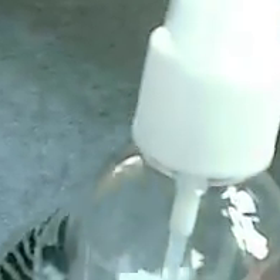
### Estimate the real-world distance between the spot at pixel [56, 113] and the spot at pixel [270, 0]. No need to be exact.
369 mm

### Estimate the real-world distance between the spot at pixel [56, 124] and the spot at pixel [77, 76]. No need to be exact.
54 mm

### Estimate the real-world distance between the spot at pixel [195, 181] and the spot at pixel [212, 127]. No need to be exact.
11 mm

